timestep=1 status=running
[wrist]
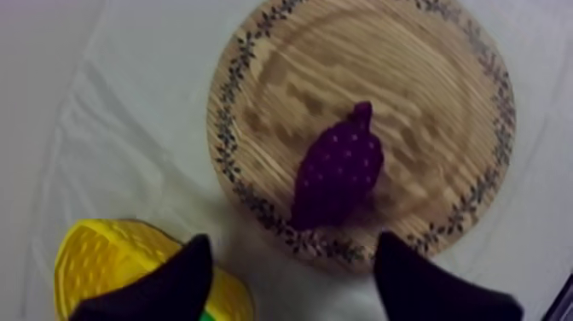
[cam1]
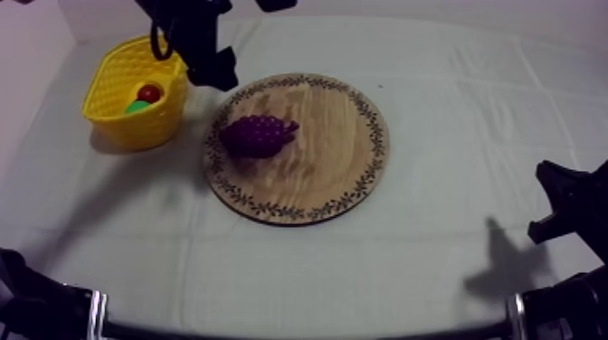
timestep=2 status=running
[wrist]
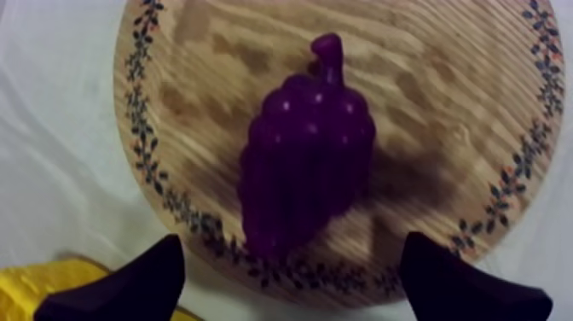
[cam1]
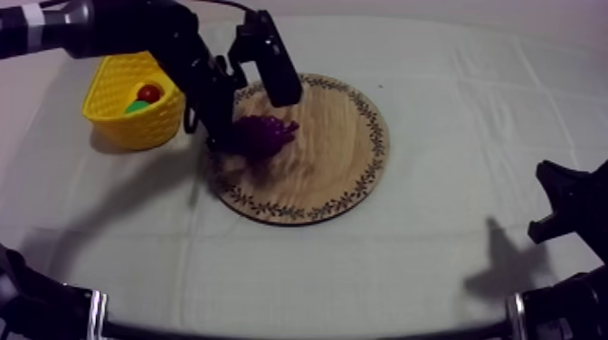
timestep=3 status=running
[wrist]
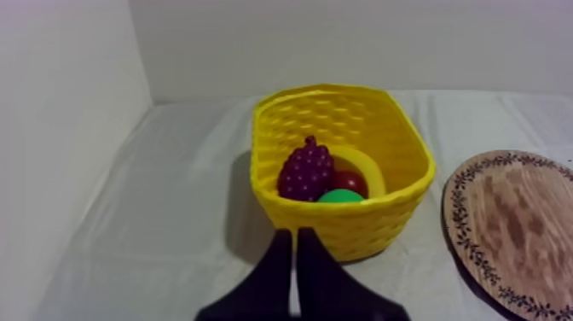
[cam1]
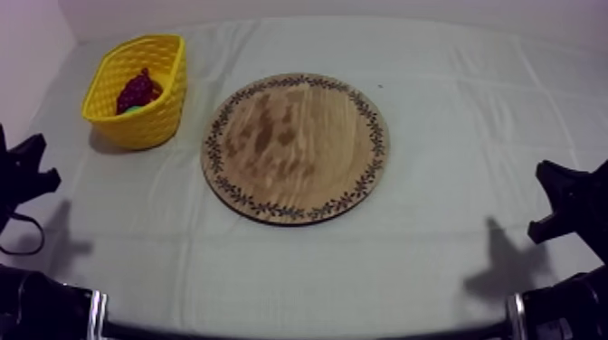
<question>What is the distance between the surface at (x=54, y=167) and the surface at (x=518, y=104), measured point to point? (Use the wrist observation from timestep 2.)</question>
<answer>41.7 cm</answer>
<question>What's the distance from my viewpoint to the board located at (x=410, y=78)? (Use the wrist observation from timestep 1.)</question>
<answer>31.7 cm</answer>
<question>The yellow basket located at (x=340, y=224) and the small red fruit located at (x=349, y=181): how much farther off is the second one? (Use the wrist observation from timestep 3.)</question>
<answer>11.1 cm</answer>
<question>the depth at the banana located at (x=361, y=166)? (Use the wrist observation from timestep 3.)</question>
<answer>42.4 cm</answer>
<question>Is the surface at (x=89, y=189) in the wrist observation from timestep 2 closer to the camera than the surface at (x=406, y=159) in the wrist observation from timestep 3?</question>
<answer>yes</answer>
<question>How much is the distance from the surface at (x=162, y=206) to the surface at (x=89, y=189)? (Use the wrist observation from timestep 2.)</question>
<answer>9.3 cm</answer>
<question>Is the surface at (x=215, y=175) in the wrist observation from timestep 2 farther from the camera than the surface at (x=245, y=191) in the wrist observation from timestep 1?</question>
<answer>no</answer>
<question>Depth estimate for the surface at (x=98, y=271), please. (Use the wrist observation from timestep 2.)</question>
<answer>27.5 cm</answer>
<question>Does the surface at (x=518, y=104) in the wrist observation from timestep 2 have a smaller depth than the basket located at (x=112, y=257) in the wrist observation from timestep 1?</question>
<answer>yes</answer>
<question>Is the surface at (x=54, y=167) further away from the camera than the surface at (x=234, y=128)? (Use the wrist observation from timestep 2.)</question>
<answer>yes</answer>
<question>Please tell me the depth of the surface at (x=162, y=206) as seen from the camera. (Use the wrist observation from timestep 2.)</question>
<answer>25.2 cm</answer>
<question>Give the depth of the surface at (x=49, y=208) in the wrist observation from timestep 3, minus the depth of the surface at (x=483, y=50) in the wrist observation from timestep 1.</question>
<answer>7.5 cm</answer>
